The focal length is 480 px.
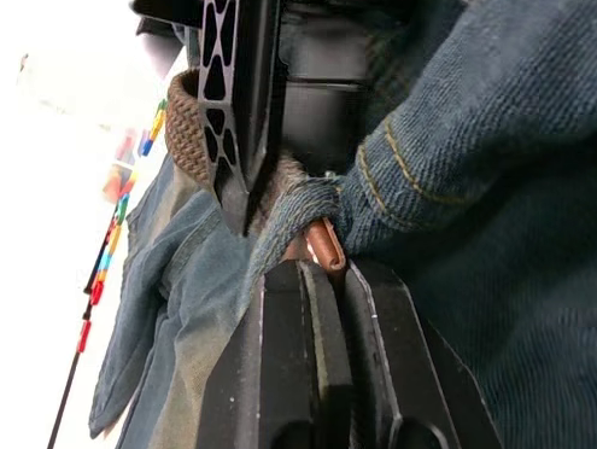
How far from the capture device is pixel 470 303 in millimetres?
95

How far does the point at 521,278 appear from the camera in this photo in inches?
3.65

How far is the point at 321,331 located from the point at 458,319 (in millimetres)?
41

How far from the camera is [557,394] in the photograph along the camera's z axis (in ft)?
0.261

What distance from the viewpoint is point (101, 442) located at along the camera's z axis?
373 millimetres

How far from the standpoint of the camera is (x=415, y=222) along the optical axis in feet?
0.283

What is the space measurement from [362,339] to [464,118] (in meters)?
0.042

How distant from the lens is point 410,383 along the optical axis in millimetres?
59

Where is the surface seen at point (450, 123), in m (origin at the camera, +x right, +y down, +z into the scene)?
(0.027, -0.018, 0.084)

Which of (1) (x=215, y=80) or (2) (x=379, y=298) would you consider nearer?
(2) (x=379, y=298)

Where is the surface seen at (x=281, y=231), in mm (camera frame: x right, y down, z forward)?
(-3, 1, 98)

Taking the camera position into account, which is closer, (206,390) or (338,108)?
(206,390)

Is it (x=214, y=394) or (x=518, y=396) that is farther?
(x=518, y=396)

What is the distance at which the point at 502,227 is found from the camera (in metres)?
0.091

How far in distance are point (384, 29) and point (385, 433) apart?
0.120 m

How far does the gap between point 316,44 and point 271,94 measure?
0.027 metres

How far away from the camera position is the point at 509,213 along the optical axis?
0.090 metres

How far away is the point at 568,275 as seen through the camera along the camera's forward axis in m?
0.087

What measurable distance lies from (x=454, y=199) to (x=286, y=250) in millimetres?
35

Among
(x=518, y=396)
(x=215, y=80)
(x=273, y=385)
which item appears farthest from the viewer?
(x=215, y=80)

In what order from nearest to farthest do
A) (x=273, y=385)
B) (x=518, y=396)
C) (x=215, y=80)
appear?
(x=273, y=385), (x=518, y=396), (x=215, y=80)

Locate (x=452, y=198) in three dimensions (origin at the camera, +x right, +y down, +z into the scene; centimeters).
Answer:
(3.0, -0.5, 9.1)

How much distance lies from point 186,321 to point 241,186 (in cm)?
13.6
